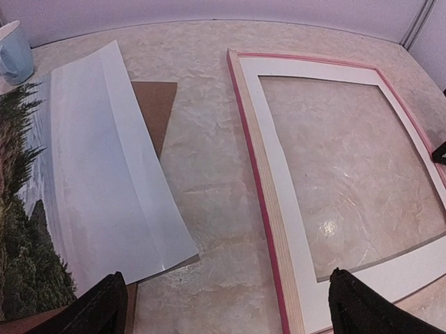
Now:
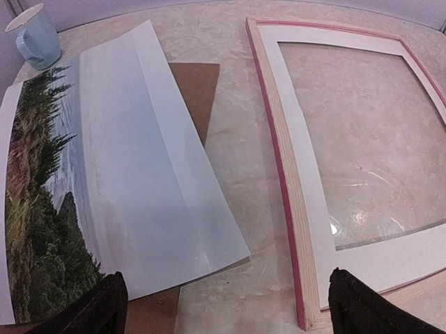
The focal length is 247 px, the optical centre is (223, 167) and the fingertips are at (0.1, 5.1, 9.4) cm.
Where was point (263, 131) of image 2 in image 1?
[214, 143]
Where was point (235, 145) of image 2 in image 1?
[188, 156]
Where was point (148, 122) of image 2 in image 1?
[110, 137]
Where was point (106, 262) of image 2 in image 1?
[72, 262]
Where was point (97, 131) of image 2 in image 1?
[65, 145]
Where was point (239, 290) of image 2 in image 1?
[191, 286]
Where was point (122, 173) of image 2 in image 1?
[86, 183]
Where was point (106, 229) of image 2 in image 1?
[72, 232]
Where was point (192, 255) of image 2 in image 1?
[147, 255]
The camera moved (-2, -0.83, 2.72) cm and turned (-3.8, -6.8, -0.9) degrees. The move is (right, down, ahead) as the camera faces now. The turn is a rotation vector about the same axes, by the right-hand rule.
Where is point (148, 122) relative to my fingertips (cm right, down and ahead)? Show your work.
In image 1: (110, 137)
Lens distortion: too large to triangulate
Depth ≈ 27.5 cm
Right of the camera ≈ -8.8 cm
Down from the camera ≈ -5.3 cm
From the fingertips = (right, down, depth) − fingertips = (-8.8, -5.3, 27.5) − (0.1, 5.1, 9.4) = (-8.9, -10.4, 18.1) cm
Would the fingertips close on that exact spot? no
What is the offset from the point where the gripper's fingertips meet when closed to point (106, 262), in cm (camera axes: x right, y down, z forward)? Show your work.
In image 1: (72, 262)
Lens distortion: too large to triangulate
Depth ≈ 20.1 cm
Right of the camera ≈ -11.0 cm
Down from the camera ≈ 8.9 cm
From the fingertips = (right, down, depth) − fingertips = (-11.0, 8.9, 20.1) − (0.1, 5.1, 9.4) = (-11.1, 3.8, 10.7) cm
Would the fingertips close on that exact spot? no
